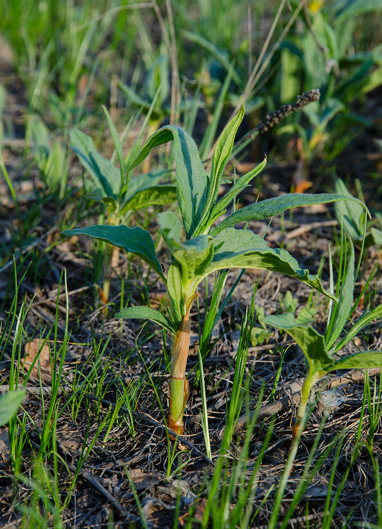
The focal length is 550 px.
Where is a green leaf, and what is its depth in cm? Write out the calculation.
Location: (279, 208)
Endpoints: (211, 232), (357, 198)
Size in pixels = sqrt((357 - 211)^2 + (232 - 198)^2) = 150 px
Actual size ≈ 8.5 cm
Depth = focal length * actual size / size in pixels = 550 * 8.5 / 150 = 31.2 cm
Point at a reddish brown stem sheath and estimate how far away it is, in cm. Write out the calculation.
Location: (179, 372)
Endpoints: (174, 431), (191, 296)
Size in pixels = sqrt((191 - 174)^2 + (431 - 296)^2) = 136 px
Actual size ≈ 8.3 cm
Depth = focal length * actual size / size in pixels = 550 * 8.3 / 136 = 33.6 cm
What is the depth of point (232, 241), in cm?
32.5
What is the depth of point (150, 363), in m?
0.406
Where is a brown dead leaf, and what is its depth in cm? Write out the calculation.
Location: (41, 359)
Endpoints: (33, 339), (42, 381)
Size in pixels = sqrt((42 - 33)^2 + (381 - 339)^2) = 43 px
Actual size ≈ 3.2 cm
Depth = focal length * actual size / size in pixels = 550 * 3.2 / 43 = 40.9 cm
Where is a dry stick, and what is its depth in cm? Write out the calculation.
Location: (105, 493)
Endpoints: (68, 464), (136, 521)
Size in pixels = sqrt((136 - 68)^2 + (521 - 464)^2) = 89 px
Actual size ≈ 5.2 cm
Depth = focal length * actual size / size in pixels = 550 * 5.2 / 89 = 32.1 cm
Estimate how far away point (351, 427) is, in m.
0.356
